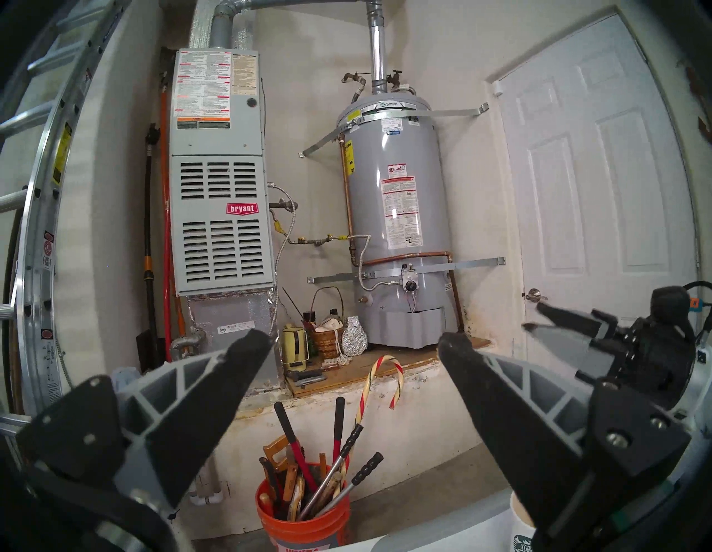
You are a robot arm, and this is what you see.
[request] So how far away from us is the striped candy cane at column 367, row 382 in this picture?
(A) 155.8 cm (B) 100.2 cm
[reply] B
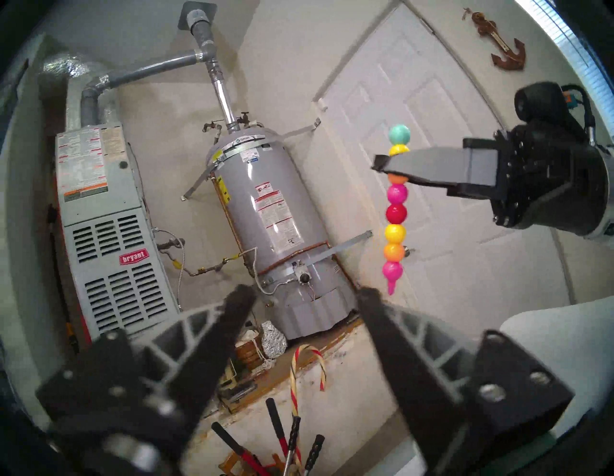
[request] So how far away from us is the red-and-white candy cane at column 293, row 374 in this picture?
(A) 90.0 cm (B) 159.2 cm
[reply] A
